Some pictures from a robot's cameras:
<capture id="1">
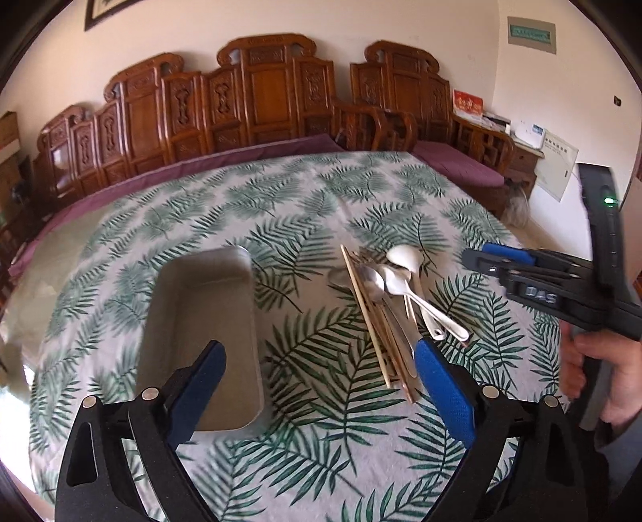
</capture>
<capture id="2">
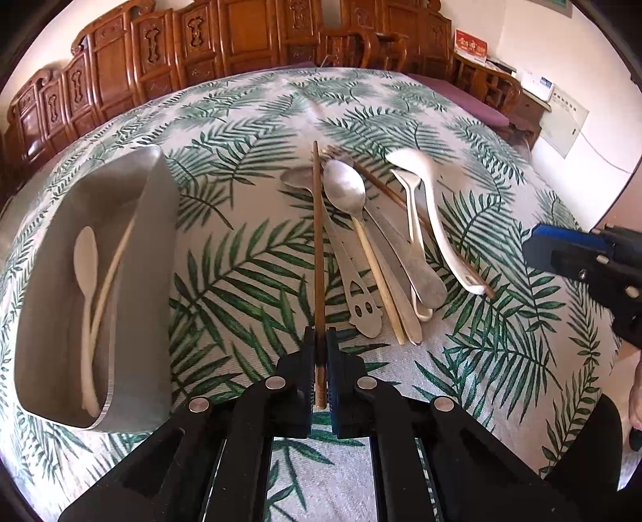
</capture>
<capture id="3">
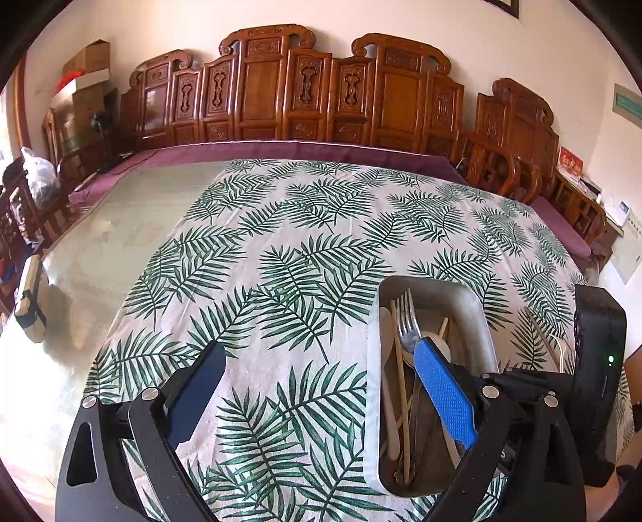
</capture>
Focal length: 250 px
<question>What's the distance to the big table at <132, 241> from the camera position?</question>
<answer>Roughly 34.8 centimeters</answer>
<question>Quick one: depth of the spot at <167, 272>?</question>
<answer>Roughly 30.3 centimeters</answer>
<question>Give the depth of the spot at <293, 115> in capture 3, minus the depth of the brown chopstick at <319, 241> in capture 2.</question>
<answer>89.4 centimeters</answer>
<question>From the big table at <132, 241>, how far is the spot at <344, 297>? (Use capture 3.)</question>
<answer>Roughly 38.4 centimeters</answer>
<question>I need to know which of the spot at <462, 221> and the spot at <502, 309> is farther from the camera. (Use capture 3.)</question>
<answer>The spot at <462, 221></answer>
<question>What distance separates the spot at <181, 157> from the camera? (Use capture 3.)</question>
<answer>Roughly 95.3 centimeters</answer>
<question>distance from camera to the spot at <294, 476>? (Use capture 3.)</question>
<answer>Roughly 15.4 centimeters</answer>
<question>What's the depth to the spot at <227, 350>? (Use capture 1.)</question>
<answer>Roughly 24.3 centimeters</answer>
